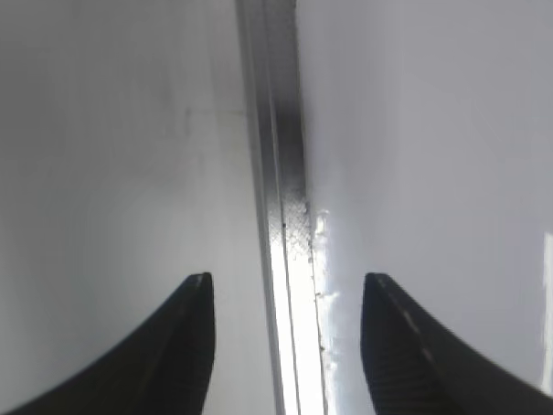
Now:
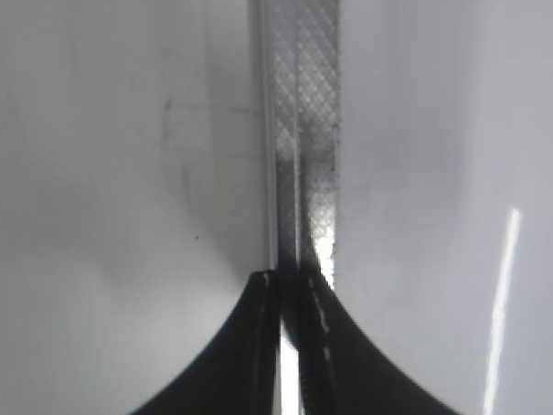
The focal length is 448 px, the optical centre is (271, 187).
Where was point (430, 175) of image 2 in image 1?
[374, 158]
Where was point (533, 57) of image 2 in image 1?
[438, 72]
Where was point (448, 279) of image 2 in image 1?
[396, 237]
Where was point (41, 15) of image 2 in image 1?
[106, 62]
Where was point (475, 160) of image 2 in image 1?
[406, 147]
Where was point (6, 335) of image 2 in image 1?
[78, 284]
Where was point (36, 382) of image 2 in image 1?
[97, 320]
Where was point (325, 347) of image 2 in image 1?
on the gripper
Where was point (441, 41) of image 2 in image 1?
[370, 65]
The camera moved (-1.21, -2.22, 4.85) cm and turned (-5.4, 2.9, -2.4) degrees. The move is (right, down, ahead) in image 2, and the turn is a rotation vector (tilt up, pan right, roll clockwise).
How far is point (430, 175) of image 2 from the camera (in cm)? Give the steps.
Same point in image 1: (374, 158)
Lens distortion: small
Corrected for the turn = (374, 158) rotated by (5.4, -2.9, 2.4) degrees = (353, 120)
Disparity in x = 353 - 430 = -77 px
Pixels from centre = 353 - 271 = 82 px
Depth = (focal length * move right - pixels from centre * move ahead) / disparity = (448 * (-1.21) - 82 * 4.85) / (-77) = (-542.08 - 397.7) / (-77) = -939.78 / (-77) = 12.2 cm
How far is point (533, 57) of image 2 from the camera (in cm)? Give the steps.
Same point in image 1: (438, 72)
Lens distortion: small
Corrected for the turn = (438, 72) rotated by (5.4, -2.9, 2.4) degrees = (422, 35)
Disparity in x = 422 - 533 = -111 px
Pixels from centre = 422 - 271 = 151 px
Depth = (focal length * move right - pixels from centre * move ahead) / disparity = (448 * (-1.21) - 151 * 4.85) / (-111) = (-542.08 - 732.35) / (-111) = -1274.43 / (-111) = 11.5 cm
